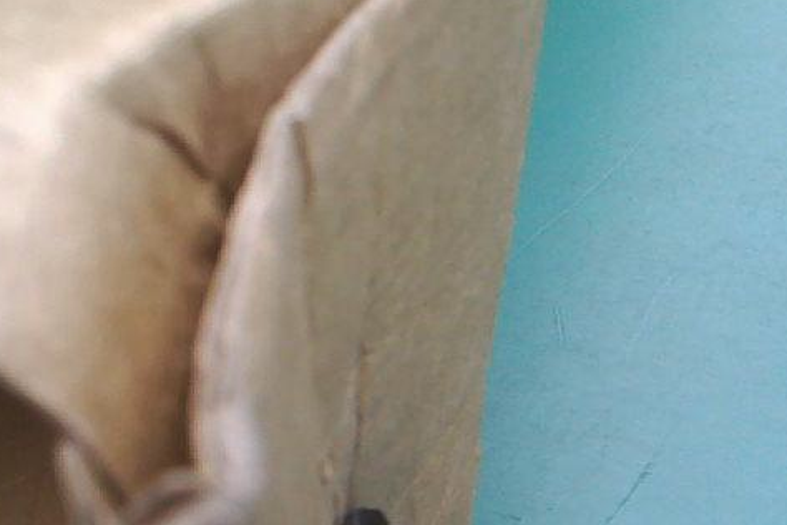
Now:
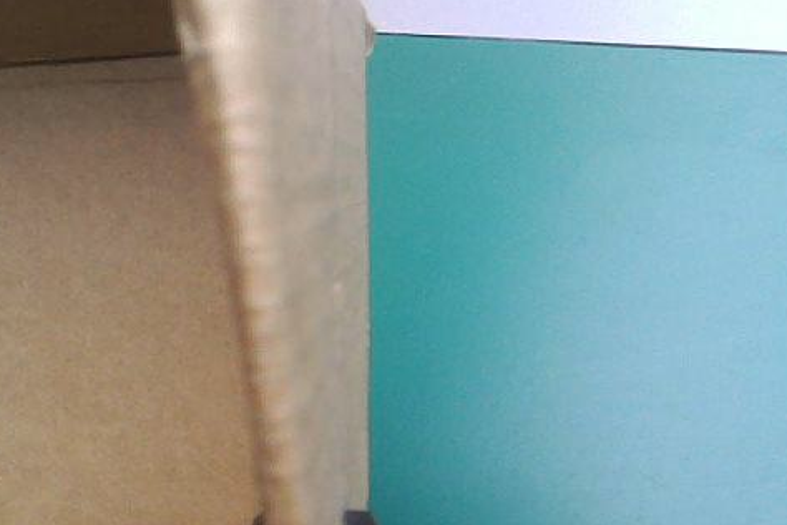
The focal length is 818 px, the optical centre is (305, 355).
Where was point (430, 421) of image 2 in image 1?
out of view
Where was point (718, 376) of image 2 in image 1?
out of view
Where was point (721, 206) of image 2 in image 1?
out of view
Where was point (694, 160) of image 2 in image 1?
out of view
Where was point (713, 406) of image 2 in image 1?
out of view
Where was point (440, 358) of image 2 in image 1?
out of view
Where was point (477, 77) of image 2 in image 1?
out of view
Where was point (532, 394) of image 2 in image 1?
out of view
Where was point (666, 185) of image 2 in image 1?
out of view
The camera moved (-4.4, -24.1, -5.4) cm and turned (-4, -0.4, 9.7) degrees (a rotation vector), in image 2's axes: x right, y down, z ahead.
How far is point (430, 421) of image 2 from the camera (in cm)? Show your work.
Same point in image 1: out of view, so can't triangulate
Estimated depth ≈ 39.0 cm
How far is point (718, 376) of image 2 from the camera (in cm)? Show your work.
Same point in image 1: out of view, so can't triangulate
Estimated depth ≈ 35.3 cm
